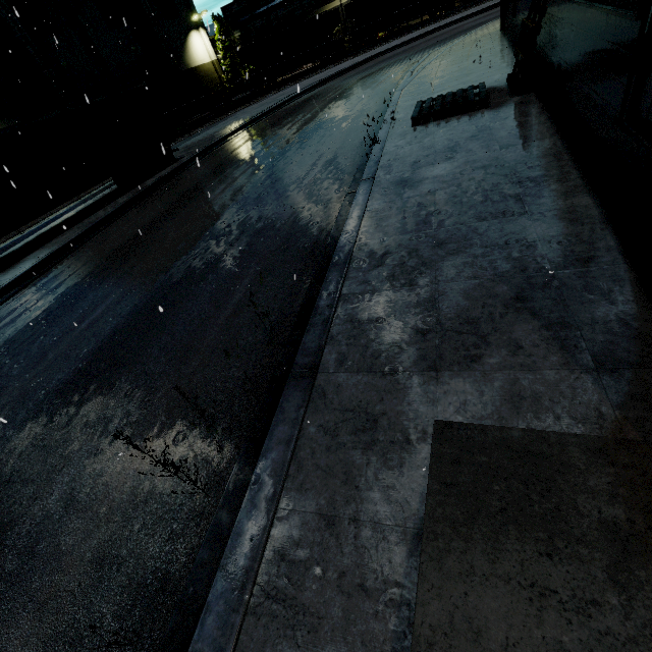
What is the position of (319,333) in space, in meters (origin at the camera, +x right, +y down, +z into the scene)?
(-0.08, 0.09, 4.04)

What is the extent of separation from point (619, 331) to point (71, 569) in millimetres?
5501

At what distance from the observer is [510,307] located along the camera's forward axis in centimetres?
344

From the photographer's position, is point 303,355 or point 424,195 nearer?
point 303,355

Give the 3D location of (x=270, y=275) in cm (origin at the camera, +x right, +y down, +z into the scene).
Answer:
(-104, -94, 610)

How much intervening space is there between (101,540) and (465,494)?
137 inches

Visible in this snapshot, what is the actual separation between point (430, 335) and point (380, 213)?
329cm

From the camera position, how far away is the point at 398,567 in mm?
2141

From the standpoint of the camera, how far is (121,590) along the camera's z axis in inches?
111

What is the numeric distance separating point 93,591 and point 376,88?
21.7 meters

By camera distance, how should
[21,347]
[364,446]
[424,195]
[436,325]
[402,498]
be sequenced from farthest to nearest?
[21,347]
[424,195]
[436,325]
[364,446]
[402,498]

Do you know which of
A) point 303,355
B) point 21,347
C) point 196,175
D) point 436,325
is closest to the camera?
point 436,325

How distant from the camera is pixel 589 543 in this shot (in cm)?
186

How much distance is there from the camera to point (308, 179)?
9.62 metres

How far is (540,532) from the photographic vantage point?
6.44 ft

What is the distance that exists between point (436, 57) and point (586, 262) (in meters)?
19.2

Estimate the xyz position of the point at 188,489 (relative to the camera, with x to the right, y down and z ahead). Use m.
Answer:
(-1.41, 1.68, 3.35)

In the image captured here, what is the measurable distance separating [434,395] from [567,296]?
1.77 metres

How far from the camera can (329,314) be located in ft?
13.9

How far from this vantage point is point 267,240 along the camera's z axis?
24.0 feet

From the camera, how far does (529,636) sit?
1627 millimetres

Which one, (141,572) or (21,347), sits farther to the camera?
(21,347)

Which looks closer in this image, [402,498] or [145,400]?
[402,498]
